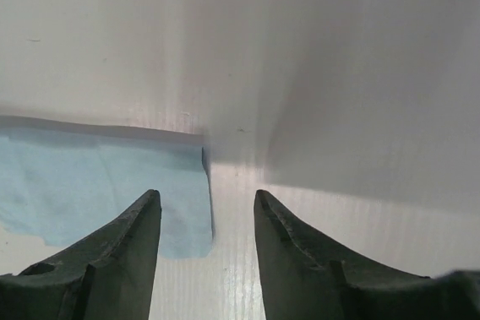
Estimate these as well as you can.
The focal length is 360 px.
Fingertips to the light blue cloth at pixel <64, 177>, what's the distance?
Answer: 8.6 centimetres
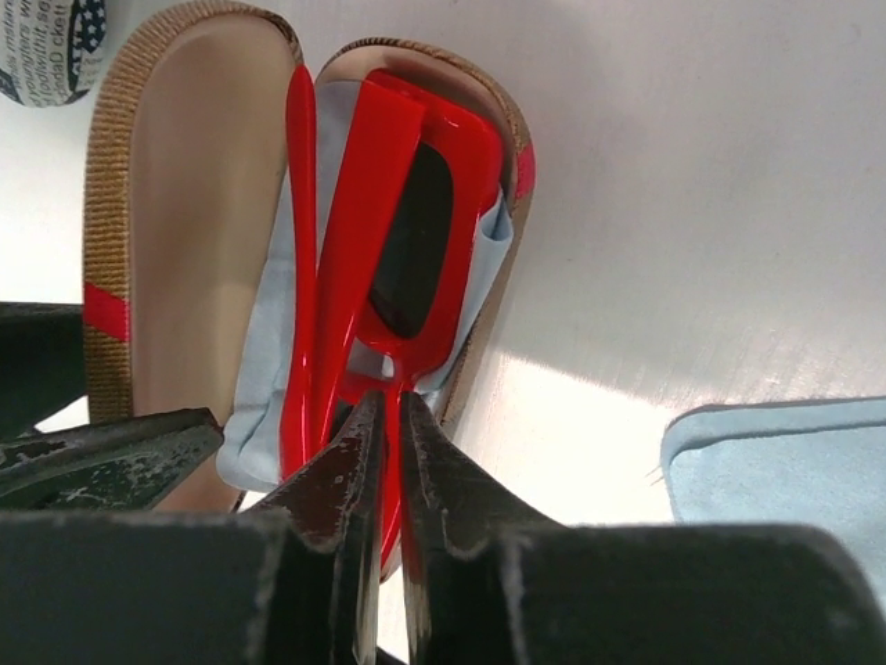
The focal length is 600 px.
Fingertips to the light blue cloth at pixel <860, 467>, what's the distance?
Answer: 10.4 centimetres
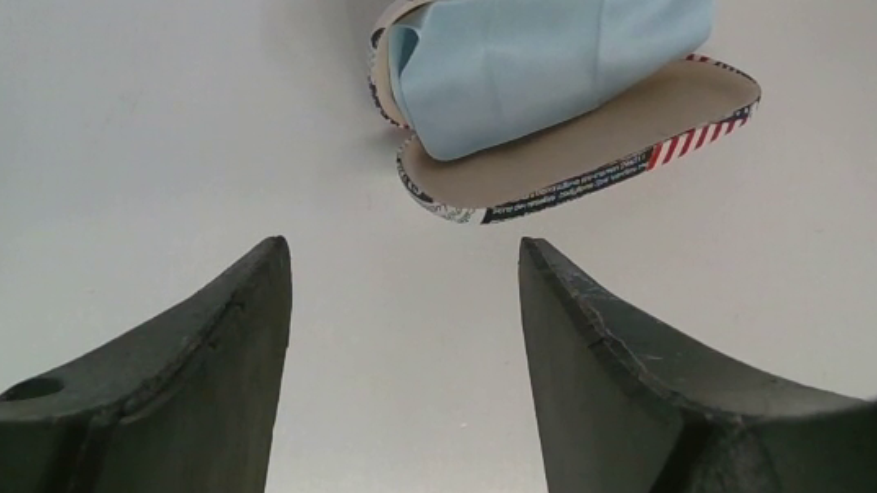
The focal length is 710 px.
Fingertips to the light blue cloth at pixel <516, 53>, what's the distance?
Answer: 15.6 centimetres
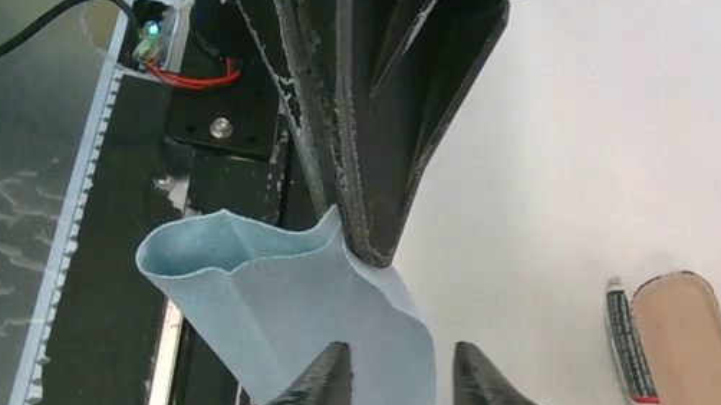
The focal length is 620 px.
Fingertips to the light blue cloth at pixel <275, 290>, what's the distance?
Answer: 3.4 centimetres
